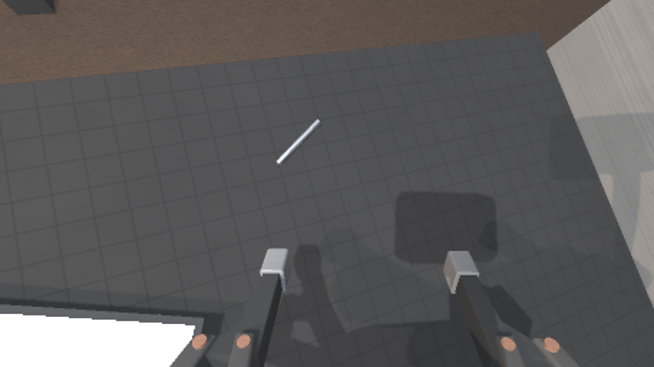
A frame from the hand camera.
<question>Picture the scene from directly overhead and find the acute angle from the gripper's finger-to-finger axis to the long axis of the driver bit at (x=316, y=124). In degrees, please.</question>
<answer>Around 52°.</answer>
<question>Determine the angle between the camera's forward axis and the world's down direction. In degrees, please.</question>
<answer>Around 18°.</answer>
